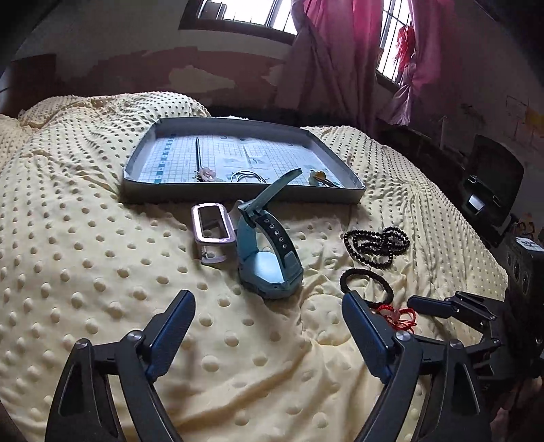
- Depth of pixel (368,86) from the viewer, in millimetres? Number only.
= 862
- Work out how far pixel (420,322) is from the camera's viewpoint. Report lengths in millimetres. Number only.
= 154
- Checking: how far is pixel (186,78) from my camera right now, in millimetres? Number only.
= 824
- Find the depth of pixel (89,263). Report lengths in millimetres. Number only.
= 109
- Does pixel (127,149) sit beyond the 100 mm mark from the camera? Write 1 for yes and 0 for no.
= 1
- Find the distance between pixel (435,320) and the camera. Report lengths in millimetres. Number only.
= 158
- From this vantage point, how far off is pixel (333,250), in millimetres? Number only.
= 224
